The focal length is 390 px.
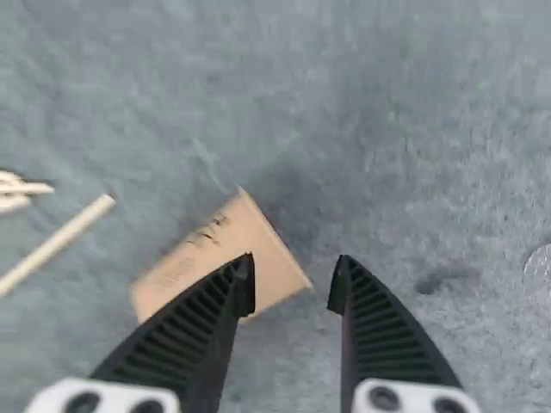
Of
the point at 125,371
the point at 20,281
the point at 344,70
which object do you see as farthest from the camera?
the point at 344,70

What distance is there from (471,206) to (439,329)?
0.102 m

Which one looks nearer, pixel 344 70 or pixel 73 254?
pixel 73 254

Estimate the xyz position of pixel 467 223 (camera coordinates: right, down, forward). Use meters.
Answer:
(0.147, 0.013, 0.313)

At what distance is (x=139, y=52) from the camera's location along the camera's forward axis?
261 millimetres

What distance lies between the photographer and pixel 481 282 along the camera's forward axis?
31.7 centimetres

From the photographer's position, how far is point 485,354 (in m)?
0.320

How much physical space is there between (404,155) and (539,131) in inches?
4.99

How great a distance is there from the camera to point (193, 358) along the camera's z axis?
0.086 metres

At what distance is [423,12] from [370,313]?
0.284m

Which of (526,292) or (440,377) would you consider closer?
(440,377)

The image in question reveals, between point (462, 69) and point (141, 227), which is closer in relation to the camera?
point (141, 227)

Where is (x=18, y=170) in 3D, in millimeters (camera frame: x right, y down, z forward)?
(-167, -23, 245)

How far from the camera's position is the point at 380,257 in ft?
0.973

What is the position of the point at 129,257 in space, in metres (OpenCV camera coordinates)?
(-0.103, 0.034, 0.259)

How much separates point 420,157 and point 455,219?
0.058 meters

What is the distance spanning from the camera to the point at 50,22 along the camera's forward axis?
0.820ft

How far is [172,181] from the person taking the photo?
265 mm

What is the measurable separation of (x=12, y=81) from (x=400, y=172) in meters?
0.272

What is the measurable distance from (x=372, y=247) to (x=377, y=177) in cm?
5.3

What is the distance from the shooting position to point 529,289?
1.073 feet

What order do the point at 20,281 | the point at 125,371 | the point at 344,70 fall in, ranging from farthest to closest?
the point at 344,70 → the point at 20,281 → the point at 125,371

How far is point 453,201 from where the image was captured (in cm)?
31.1
